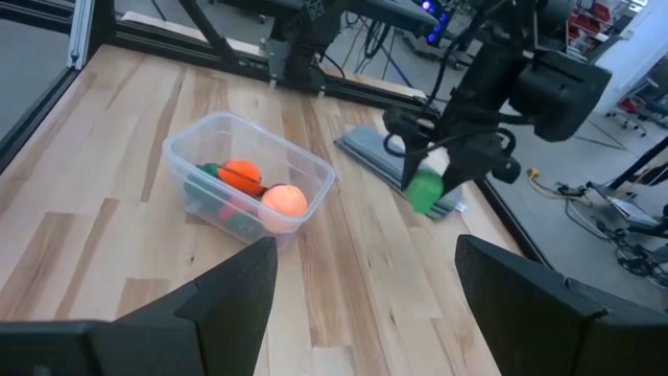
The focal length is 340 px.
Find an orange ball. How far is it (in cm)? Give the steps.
Pixel: (237, 171)
Edges: (222, 164), (260, 183)
Span in the image = √((260 − 222)² + (183 − 164)²) = 42 px
Real span ≈ 4.6 cm
Depth = focal length × real span ÷ span in the image = 340 × 4.6 ÷ 42 = 37.2 cm
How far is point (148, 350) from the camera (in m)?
0.046
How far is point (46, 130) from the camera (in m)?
0.416
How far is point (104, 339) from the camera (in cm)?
3.8
